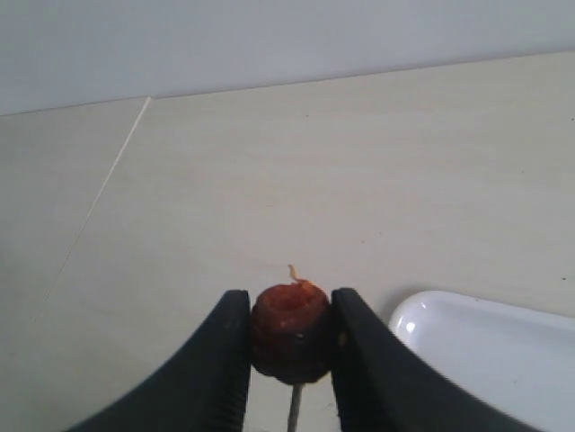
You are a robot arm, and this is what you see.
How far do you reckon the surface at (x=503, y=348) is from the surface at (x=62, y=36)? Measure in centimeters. 65.4 centimeters
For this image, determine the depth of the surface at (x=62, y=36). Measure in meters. 0.628 meters
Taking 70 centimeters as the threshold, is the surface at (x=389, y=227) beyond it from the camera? No
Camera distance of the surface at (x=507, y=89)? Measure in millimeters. 351 millimeters
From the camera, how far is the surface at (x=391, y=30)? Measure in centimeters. 38.9 centimeters
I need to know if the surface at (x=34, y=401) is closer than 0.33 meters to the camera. No
